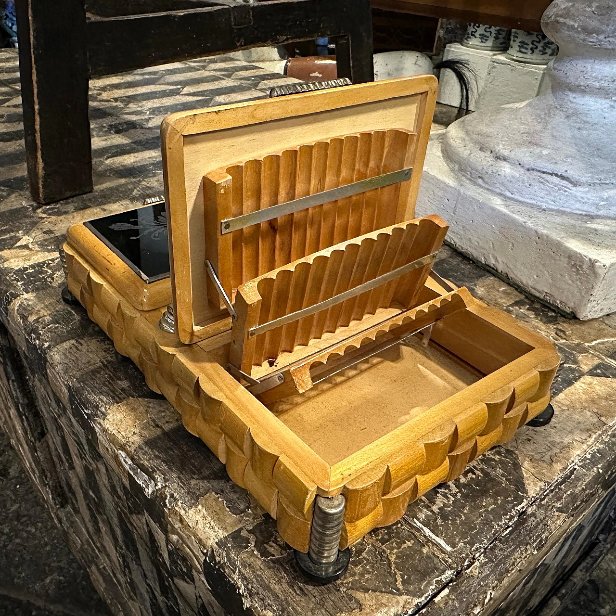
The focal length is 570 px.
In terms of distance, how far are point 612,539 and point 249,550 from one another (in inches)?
34.0

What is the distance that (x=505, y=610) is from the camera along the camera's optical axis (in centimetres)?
87

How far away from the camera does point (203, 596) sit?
76 cm

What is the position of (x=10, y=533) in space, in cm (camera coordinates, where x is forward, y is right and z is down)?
(140, -73, 56)

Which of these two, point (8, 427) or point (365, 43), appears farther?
point (365, 43)

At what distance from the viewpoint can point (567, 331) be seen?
1157mm

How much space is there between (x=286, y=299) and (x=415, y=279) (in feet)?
0.82

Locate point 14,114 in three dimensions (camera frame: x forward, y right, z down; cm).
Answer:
(196, -101, -67)

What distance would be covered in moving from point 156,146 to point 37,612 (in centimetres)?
130

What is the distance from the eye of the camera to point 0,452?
1580 mm

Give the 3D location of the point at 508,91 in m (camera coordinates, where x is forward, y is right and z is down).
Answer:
(2.66, 0.94, -1.01)

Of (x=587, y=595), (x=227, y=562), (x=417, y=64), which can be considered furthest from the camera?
(x=417, y=64)

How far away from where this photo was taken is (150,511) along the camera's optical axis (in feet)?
2.60

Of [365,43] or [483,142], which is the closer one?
[483,142]

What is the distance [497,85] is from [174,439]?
2497 millimetres

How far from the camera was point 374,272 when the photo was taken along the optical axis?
82cm

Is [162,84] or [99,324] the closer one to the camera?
[99,324]

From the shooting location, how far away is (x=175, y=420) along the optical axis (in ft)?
2.83

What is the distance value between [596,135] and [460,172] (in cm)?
30

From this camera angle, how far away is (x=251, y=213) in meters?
0.68

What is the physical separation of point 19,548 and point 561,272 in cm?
140

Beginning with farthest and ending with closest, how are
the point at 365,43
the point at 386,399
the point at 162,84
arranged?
the point at 162,84, the point at 365,43, the point at 386,399

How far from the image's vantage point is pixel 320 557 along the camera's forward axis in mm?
634
